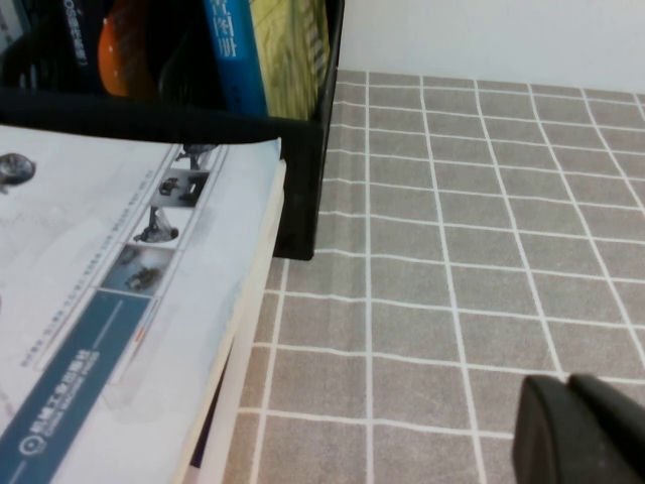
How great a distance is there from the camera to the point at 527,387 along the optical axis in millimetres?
112

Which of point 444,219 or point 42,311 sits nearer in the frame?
point 42,311

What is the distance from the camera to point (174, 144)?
29.7cm

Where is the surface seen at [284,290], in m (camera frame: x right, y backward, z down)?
(-0.020, -0.341, 0.020)

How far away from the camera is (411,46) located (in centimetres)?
55.6

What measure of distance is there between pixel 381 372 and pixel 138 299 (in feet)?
0.430

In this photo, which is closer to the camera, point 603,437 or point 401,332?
point 603,437

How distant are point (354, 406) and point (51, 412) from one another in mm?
140

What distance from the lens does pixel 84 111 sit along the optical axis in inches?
11.91

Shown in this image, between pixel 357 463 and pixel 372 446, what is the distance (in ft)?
0.036

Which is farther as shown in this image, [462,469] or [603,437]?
[462,469]

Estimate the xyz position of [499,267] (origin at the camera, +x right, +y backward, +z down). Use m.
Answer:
(0.109, -0.373, 0.008)

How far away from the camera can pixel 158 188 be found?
10.83 inches

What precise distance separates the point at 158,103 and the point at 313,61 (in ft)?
0.673

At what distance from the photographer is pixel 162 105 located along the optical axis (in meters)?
0.299

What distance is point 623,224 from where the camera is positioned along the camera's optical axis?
418 millimetres

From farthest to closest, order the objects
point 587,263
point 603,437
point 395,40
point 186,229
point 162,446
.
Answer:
point 395,40, point 587,263, point 186,229, point 162,446, point 603,437

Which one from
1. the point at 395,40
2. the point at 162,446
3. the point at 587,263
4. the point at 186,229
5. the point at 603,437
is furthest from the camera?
the point at 395,40

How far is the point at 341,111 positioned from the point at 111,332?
1.119ft

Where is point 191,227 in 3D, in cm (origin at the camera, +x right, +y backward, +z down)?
(-5.4, -25.7, -1.2)

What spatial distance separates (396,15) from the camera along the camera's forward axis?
1.767 feet

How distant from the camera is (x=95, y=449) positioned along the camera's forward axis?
0.182 meters

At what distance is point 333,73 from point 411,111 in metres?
0.157
